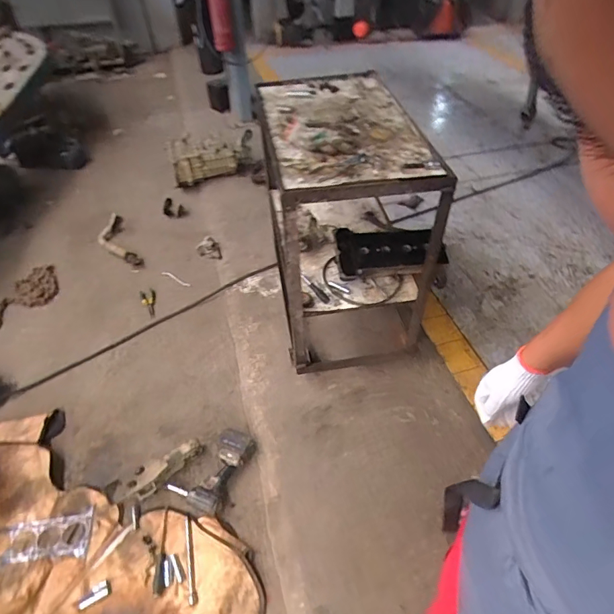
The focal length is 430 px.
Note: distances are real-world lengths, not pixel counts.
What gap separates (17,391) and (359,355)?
4.473 feet

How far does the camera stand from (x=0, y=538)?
1380 millimetres

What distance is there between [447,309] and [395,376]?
0.430 m

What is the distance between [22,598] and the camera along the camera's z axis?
1.209 metres

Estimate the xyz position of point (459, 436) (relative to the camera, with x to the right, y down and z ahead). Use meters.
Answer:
(0.540, 0.459, 1.530)

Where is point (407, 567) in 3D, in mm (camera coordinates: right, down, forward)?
(292, 756, 1257)

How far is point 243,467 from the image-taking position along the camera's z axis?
1.469 meters

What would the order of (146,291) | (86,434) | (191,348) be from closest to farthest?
(86,434)
(191,348)
(146,291)

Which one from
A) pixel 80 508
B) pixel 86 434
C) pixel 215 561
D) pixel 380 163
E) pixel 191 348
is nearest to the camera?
pixel 380 163

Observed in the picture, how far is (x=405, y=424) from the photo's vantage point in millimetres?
1563

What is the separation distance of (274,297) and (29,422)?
1.093 meters

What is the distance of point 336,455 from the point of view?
148.1 cm

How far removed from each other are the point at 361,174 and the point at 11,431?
157.9 cm

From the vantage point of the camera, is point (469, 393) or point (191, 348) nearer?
point (469, 393)

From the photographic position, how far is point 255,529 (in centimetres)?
138.0

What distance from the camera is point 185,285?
86.27 inches

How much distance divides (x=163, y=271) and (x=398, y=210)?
129.5 cm

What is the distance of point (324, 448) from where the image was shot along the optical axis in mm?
1497

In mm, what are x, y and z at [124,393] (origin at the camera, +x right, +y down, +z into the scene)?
(-706, 334, 1677)

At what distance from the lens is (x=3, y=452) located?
62.14 inches

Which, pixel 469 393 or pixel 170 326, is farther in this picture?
pixel 170 326

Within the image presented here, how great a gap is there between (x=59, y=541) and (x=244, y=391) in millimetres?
746

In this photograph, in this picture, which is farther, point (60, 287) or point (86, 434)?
point (60, 287)
